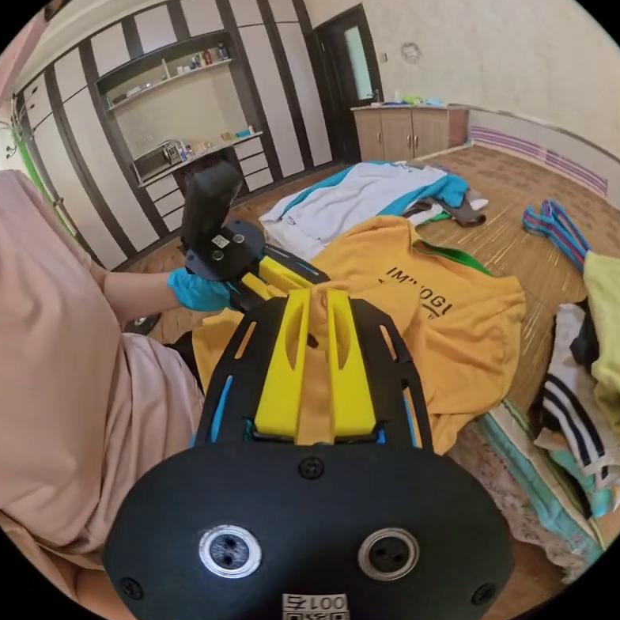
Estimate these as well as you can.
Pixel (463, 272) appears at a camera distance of 45.2 cm.
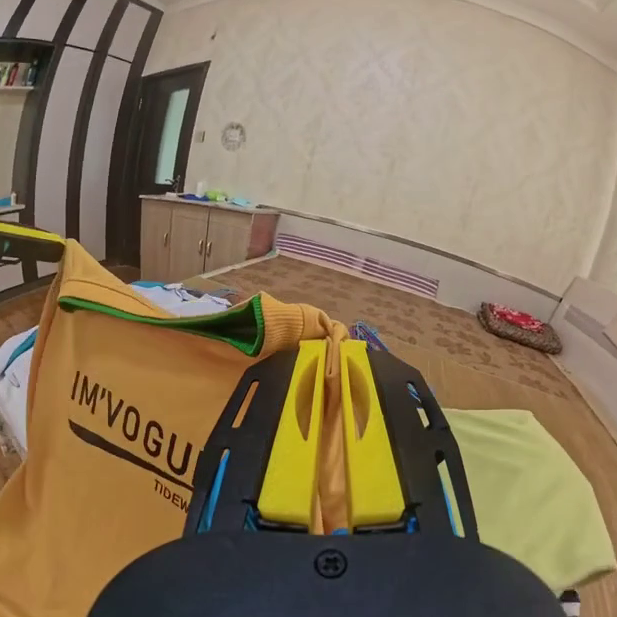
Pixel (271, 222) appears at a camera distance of 230.9 cm.
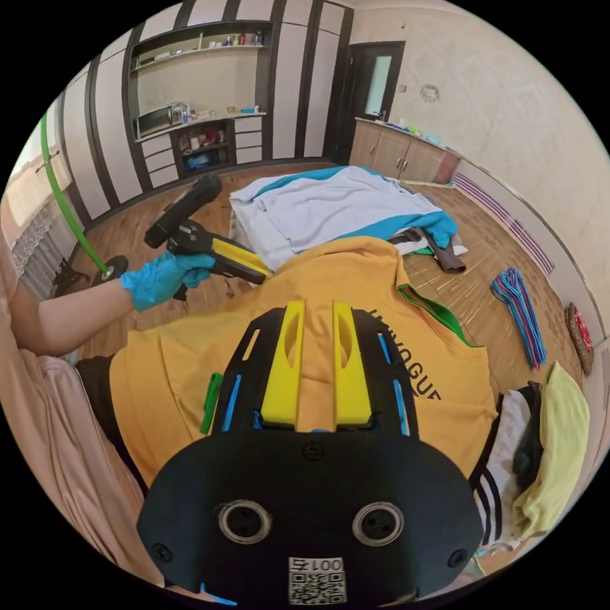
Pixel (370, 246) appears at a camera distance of 38.0 cm.
